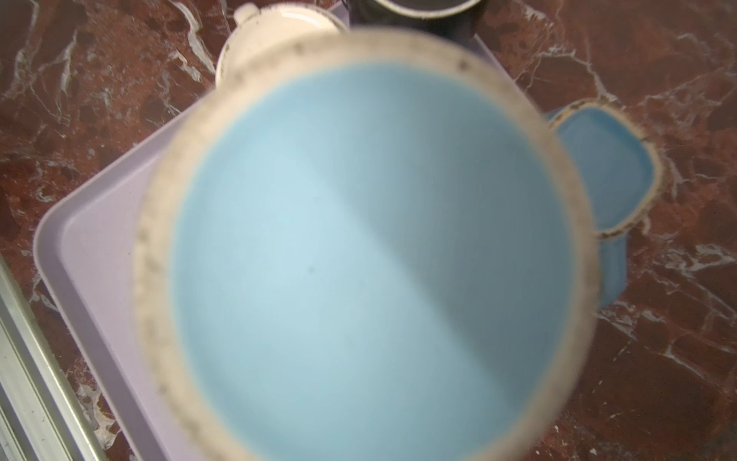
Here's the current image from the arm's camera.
Out of the point at (342, 418) and the point at (582, 47), which one is the farther away? Reply in plain English.
My answer is the point at (582, 47).
Say the depth of the point at (120, 231). Reply in plain English.
Roughly 8.4 in.
I need the actual distance from the point at (342, 418) to the point at (111, 251), not the on-screen one. Reply in plain English.
My estimate is 9.9 in.
Quick one: depth of the point at (88, 259)? Reply in plain English.
I'd say 8.3 in.
